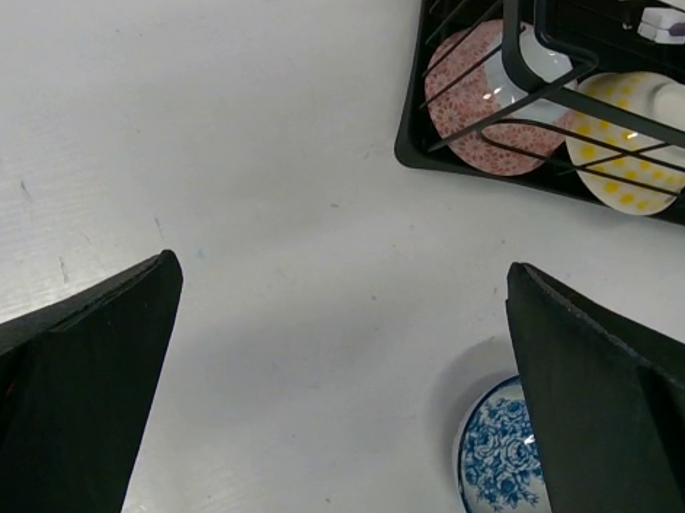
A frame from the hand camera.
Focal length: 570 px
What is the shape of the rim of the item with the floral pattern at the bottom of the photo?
The visible part of its rim is curved, which suggests a round shape.
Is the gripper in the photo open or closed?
The gripper is open, with a wide gap between its two fingers.
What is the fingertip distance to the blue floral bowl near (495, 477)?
343 millimeters.
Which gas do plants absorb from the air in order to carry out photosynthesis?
Plants absorb carbon dioxide from the air for photosynthesis.
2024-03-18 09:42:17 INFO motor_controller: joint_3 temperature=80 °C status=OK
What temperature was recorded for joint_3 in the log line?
80 °C
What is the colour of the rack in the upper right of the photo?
The rack is black.
